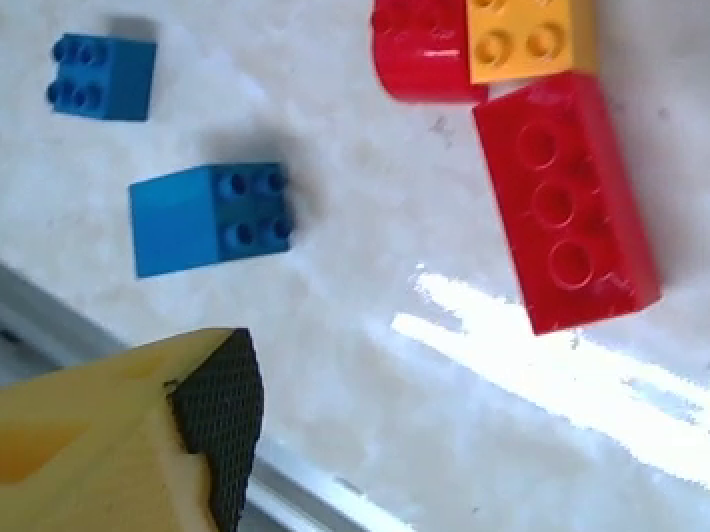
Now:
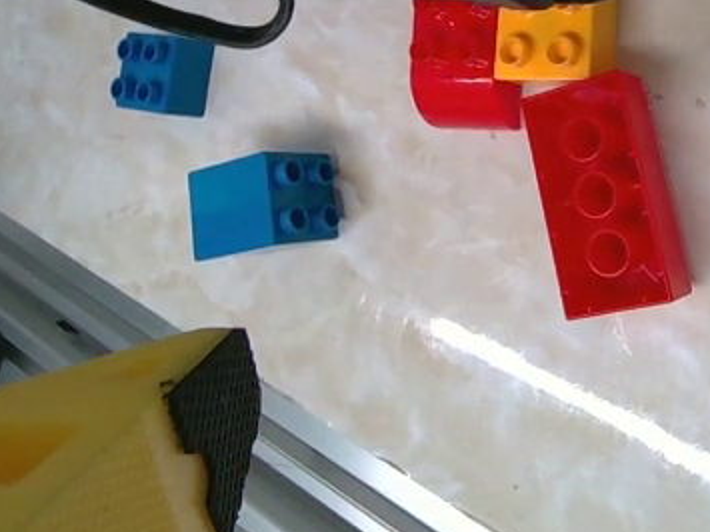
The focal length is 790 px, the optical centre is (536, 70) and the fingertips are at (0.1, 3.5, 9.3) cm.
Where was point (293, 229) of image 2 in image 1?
[239, 245]
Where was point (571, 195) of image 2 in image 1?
[529, 204]
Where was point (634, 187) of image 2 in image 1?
[593, 194]
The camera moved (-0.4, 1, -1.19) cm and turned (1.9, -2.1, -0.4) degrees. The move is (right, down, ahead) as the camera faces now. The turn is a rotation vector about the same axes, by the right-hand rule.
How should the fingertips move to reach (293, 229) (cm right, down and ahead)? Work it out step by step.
Same point in image 1: (239, 245)
Lens distortion: small
Without the rotation = (239, 245) rotated by (-1.9, 2.1, 0.4) degrees = (268, 268)
Disparity in y = 268 - 229 = 39 px
Pixels from centre = 268 - 70 = 198 px
Depth = (focal length * move down - pixels from centre * move ahead) / disparity = (790 * 1 - 198 * (-1.19)) / 39 = (790 - (-235.62)) / 39 = 1025.62 / 39 = 26.3 cm
Right of the camera = (x - centre x) * depth / focal length = (293 - 536) * 26.3 / 790 = -8.1 cm
Down from the camera = (y - centre y) * depth / focal length = (229 - 70) * 26.3 / 790 = 5.3 cm
Offset = (right, down, depth) - fingertips = (-8.1, 5.3, 26.3) - (0.1, 3.5, 9.3) = (-8.2, 1.8, 17.0) cm
Is that point where the fingertips would close? no
